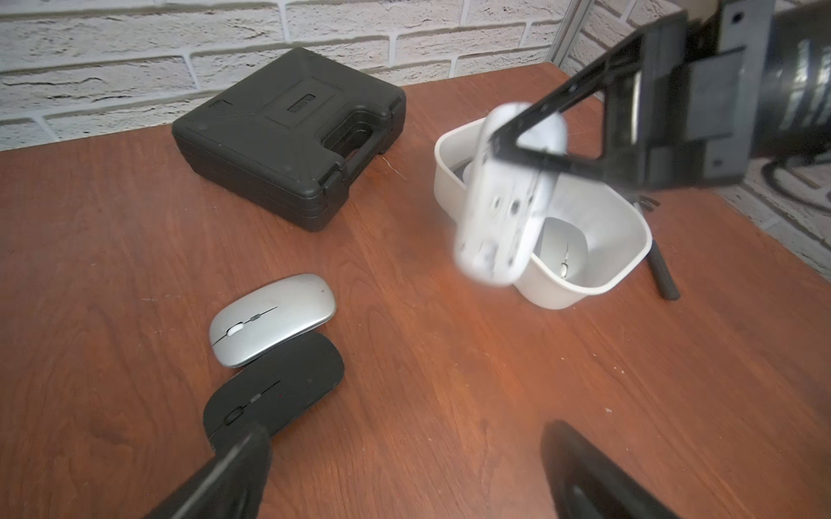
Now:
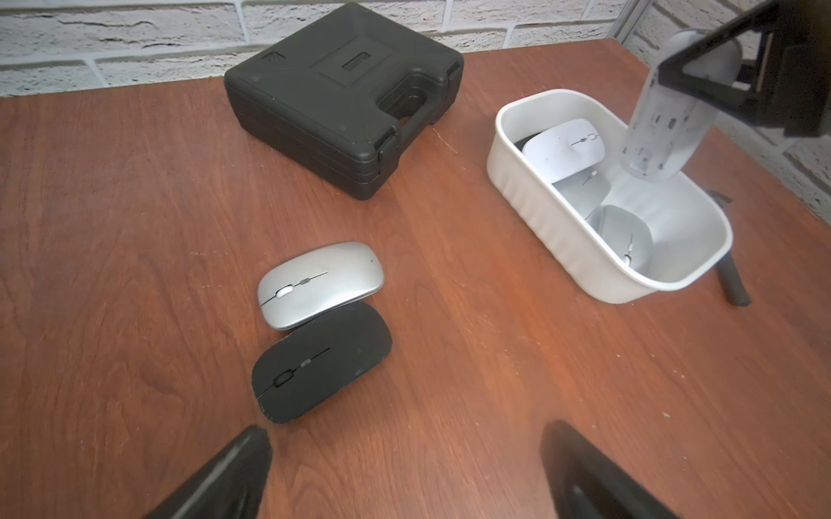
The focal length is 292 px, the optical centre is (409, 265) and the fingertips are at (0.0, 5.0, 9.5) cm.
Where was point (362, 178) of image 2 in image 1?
[310, 213]
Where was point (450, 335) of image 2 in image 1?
[402, 355]
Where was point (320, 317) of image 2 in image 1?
[273, 350]
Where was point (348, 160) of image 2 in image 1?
[294, 197]
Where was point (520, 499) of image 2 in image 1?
[472, 509]
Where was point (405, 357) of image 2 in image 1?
[359, 381]
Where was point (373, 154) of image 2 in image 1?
[318, 190]
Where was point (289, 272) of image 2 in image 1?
[241, 310]
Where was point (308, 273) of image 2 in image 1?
[259, 309]
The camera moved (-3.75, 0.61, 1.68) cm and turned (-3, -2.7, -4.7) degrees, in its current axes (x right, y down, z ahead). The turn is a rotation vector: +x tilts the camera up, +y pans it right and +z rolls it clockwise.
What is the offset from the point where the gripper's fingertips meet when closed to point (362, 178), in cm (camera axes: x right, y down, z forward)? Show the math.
Same point in image 1: (310, 213)
Lens distortion: small
With the camera's turn undone = (310, 213) rotated by (3, 2.7, 4.7) degrees = (329, 191)
Disparity in x = 329 − 362 = -33 px
Pixels from centre = 329 − 409 = -80 px
Depth = (focal length × move right − pixels from centre × move ahead) / disparity = (292 × (-3.75) − (-80) × 1.68) / (-33) = (-1095 − (-134.4)) / (-33) = -960.6 / (-33) = 29.1 cm
Right of the camera ≈ -4.7 cm
Down from the camera ≈ -8.1 cm
Offset = (right, down, depth) − fingertips = (-4.7, -8.1, 29.1) − (0.0, 5.0, 9.5) = (-4.7, -13.1, 19.6) cm
Between the fingers? no
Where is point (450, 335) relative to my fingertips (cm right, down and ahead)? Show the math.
Same point in image 1: (402, 355)
Lens distortion: small
With the camera's turn undone = (402, 355) rotated by (3, 2.7, 4.7) degrees = (409, 338)
Disparity in x = 409 − 450 = -41 px
Pixels from centre = 409 − 409 = 0 px
Depth = (focal length × move right − pixels from centre × move ahead) / disparity = (292 × (-3.75) − 0 × 1.68) / (-41) = (-1095 − 0) / (-41) = -1095 / (-41) = 26.7 cm
Right of the camera ≈ 3.7 cm
Down from the camera ≈ 6.0 cm
Offset = (right, down, depth) − fingertips = (3.7, 6.0, 26.7) − (0.0, 5.0, 9.5) = (3.7, 1.0, 17.2) cm
Between the fingers? no
